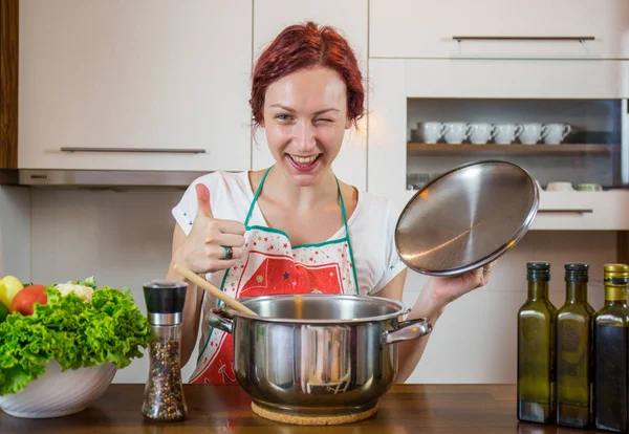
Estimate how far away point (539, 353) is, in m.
0.900
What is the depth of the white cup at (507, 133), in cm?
211.9
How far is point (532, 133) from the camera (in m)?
2.123
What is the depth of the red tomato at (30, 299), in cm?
91.7
